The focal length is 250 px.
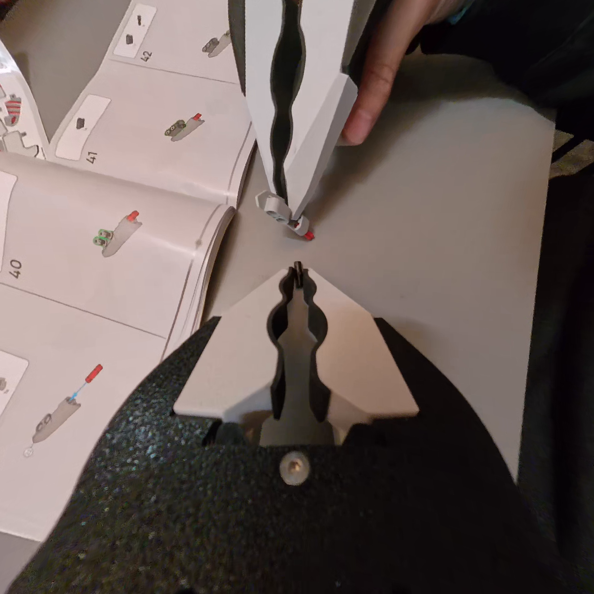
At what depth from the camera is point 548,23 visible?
5.70 inches

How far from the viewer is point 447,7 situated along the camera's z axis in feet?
0.443

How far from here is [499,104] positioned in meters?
0.184

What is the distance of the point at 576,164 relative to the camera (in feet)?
3.499

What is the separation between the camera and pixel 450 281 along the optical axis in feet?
0.507

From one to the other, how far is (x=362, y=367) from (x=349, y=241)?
0.101m

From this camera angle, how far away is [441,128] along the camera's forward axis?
0.178 m

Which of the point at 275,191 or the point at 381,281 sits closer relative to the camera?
the point at 275,191

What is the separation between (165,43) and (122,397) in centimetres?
25.0

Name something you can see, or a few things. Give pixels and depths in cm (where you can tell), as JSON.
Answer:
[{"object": "red axle", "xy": [309, 235], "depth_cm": 15.4}, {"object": "short black pin", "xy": [298, 271]}, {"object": "table", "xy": [418, 225], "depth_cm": 16.2}]

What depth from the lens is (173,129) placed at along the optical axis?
170mm

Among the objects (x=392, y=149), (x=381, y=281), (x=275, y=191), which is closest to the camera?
(x=275, y=191)

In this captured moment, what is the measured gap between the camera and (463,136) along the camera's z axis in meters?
0.177

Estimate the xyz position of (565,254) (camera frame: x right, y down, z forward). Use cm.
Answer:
(18.4, -2.9, 17.1)

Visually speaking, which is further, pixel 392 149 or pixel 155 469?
pixel 392 149

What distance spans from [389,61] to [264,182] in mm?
88

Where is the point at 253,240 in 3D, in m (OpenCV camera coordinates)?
(-0.027, -0.036, 0.157)

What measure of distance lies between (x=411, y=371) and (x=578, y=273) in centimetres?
17.8
